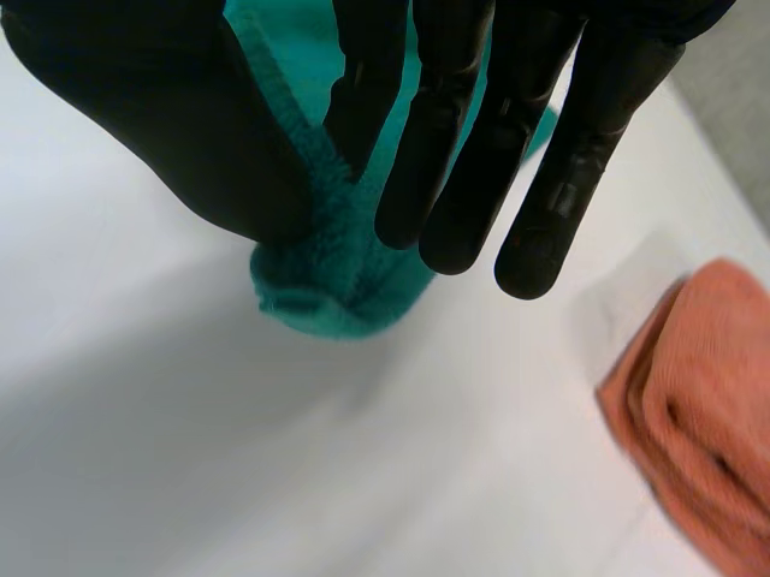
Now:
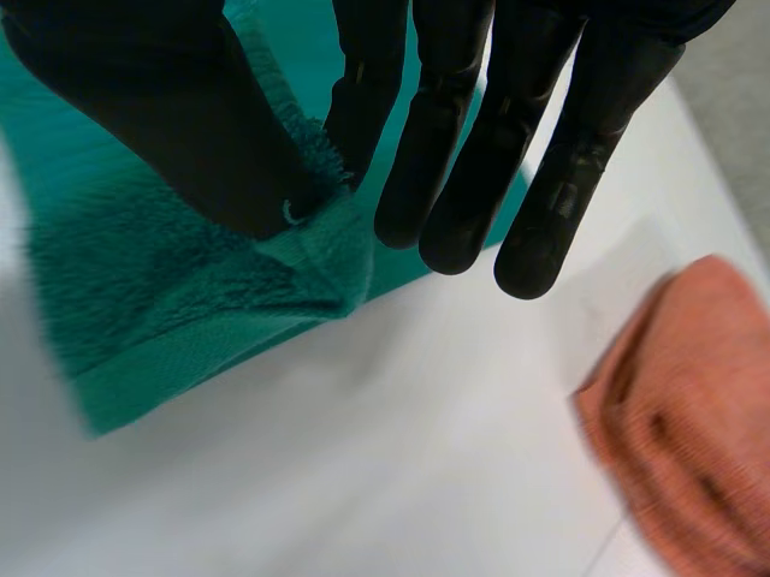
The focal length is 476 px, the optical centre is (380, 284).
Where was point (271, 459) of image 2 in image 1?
[346, 441]
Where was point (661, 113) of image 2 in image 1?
[670, 127]
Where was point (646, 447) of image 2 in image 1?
[662, 432]
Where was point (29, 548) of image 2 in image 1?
[182, 502]
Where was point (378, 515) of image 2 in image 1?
[432, 487]
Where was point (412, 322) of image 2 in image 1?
[451, 329]
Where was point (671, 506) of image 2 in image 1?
[689, 484]
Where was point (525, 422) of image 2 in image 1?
[552, 413]
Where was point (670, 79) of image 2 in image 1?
[676, 90]
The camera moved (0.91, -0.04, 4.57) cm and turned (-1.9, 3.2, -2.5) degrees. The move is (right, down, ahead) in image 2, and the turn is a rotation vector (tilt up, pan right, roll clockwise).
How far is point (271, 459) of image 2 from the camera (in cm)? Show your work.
In image 1: (346, 441)
Lens distortion: small
Corrected for the turn = (346, 441) rotated by (1.9, -3.2, 2.5) degrees = (313, 422)
Parallax in x = 313 − 271 = 42 px
Pixels from centre = 313 − 380 = -67 px
Depth = (focal length × move right − pixels from centre × move ahead) / parallax = (476 × 0.91 − (-67) × 4.57) / 42 = (433.16 − (-306.19)) / 42 = 739.35 / 42 = 17.6 cm
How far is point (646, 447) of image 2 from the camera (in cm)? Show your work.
In image 1: (662, 432)
Lens distortion: small
Corrected for the turn = (662, 432) rotated by (1.9, -3.2, 2.5) degrees = (619, 422)
Parallax in x = 619 − 646 = -27 px
Pixels from centre = 619 − 380 = 239 px
Depth = (focal length × move right − pixels from centre × move ahead) / parallax = (476 × 0.91 − 239 × 4.57) / (-27) = (433.16 − 1092.23) / (-27) = -659.07 / (-27) = 24.4 cm
